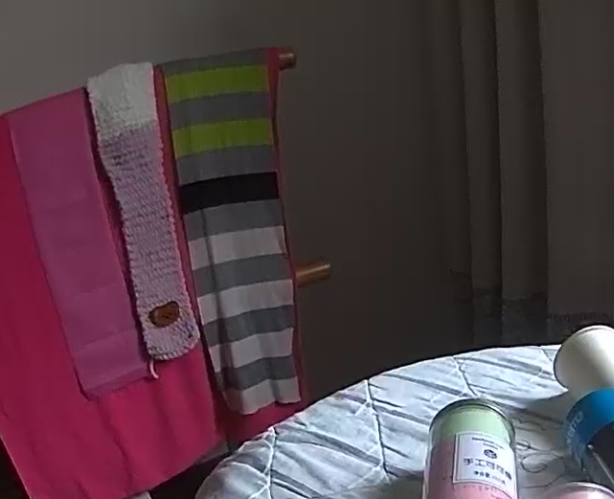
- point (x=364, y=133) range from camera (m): 1.54
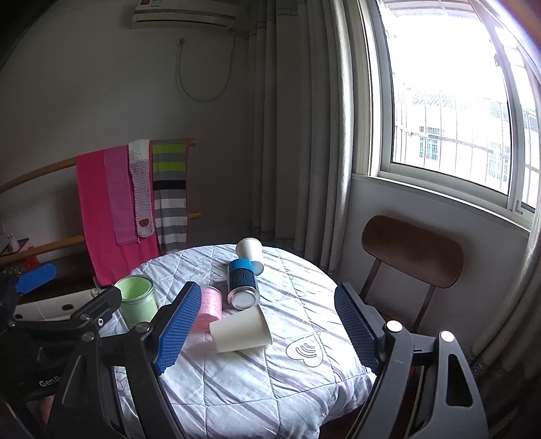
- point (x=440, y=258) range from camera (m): 0.53
